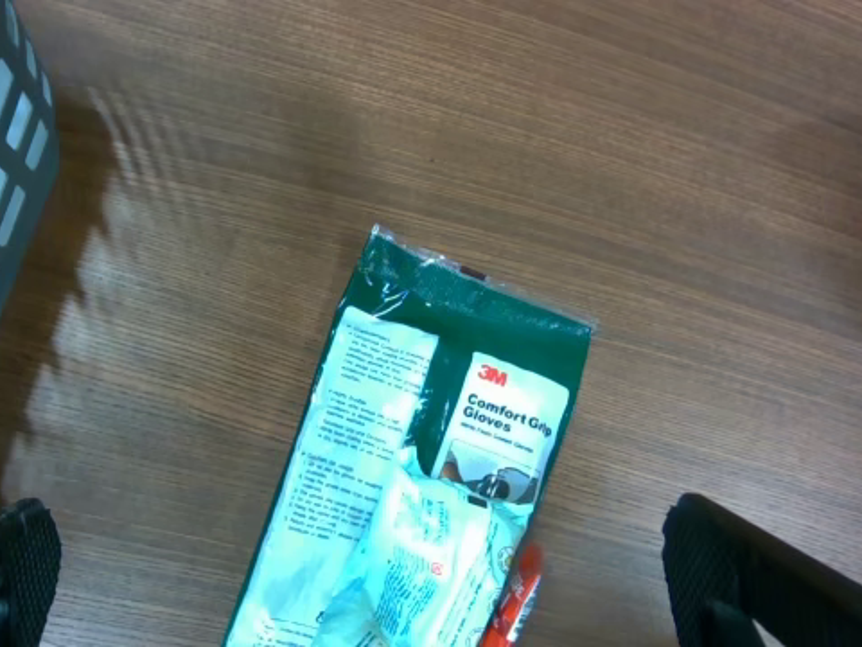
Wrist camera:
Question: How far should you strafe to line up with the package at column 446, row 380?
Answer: For the package at column 446, row 380: 4.3 cm to the right.

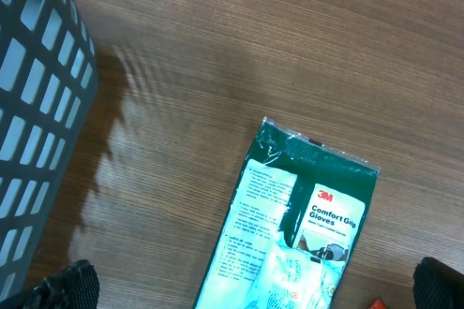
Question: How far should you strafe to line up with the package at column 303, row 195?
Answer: For the package at column 303, row 195: 4.6 cm to the right.

